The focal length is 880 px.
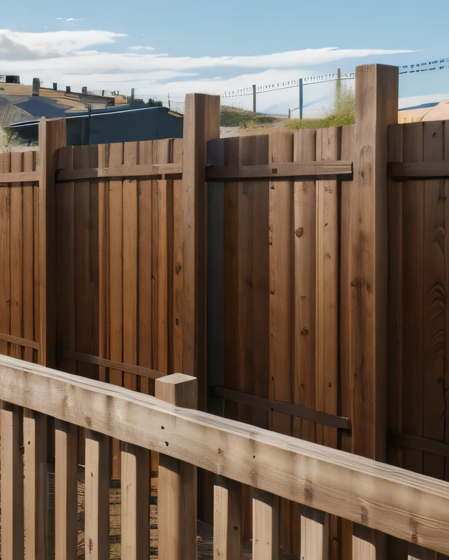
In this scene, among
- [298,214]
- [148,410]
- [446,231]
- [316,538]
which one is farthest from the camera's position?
[298,214]

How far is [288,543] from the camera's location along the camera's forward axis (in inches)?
186

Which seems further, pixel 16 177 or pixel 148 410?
pixel 16 177

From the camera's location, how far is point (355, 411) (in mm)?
4140

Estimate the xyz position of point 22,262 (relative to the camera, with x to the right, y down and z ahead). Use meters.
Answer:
(-1.57, -0.13, 6.85)

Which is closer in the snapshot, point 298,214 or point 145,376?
point 298,214

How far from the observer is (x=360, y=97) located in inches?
160

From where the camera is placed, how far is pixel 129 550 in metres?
2.56

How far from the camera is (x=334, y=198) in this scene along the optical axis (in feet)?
14.0

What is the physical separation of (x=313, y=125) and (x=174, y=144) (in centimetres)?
1905

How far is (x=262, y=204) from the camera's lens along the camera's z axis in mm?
4698

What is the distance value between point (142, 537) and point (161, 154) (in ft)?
10.5

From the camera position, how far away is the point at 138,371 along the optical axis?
5.66m

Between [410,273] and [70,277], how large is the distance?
3.05m

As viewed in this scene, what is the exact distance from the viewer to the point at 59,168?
20.7 ft

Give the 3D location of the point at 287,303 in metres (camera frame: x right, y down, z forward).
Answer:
(0.33, 0.12, 4.60)

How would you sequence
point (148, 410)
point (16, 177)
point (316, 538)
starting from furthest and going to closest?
point (16, 177) > point (148, 410) > point (316, 538)

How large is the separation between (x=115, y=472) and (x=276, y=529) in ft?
14.1

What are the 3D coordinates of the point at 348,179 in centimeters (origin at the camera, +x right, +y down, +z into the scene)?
(60, -48, 419)

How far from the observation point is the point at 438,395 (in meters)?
3.87

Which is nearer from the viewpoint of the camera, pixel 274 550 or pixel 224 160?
pixel 274 550

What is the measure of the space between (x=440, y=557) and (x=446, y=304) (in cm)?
109

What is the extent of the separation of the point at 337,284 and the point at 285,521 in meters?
1.36
